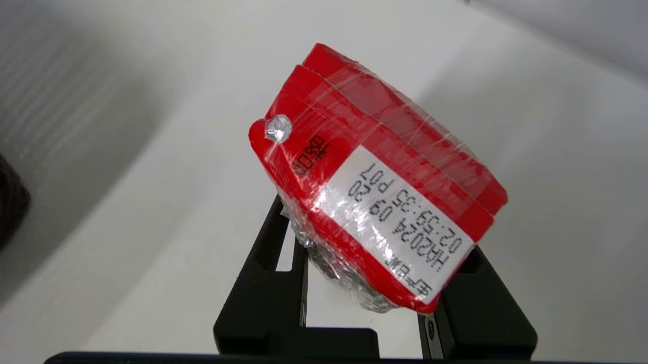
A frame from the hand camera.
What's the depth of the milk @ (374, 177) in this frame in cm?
7.3 centimetres

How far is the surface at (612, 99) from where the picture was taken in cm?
17.8 centimetres

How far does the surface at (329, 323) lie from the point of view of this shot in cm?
15.9 centimetres

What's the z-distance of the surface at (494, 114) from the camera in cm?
18.4 centimetres

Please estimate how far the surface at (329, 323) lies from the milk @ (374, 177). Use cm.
11.1 centimetres

